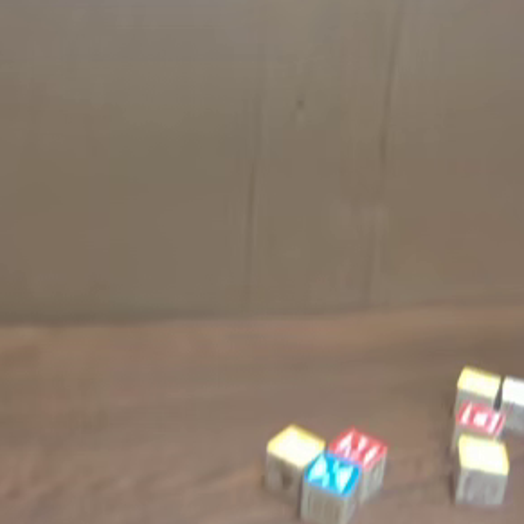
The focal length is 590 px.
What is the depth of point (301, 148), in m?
0.625
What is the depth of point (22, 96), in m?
0.568
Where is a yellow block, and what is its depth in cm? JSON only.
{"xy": [294, 447], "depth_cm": 39.8}
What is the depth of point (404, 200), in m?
0.666
